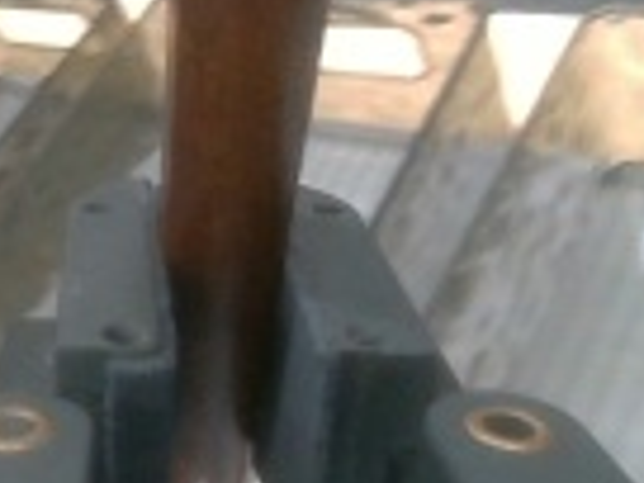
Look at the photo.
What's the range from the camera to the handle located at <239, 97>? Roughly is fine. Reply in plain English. Relative to the camera, the handle located at <239, 97> sits at a depth of 0.07 m.
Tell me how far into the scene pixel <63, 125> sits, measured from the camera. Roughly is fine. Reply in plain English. Pixel <63, 125> is at a depth of 0.44 m.
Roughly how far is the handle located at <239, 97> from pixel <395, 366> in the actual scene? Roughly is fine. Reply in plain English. The estimated distance from pixel <395, 366> to the handle located at <239, 97> is 0.02 m.
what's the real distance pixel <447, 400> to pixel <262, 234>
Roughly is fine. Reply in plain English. The 3D distance between pixel <447, 400> and pixel <262, 234> comes to 0.02 m.
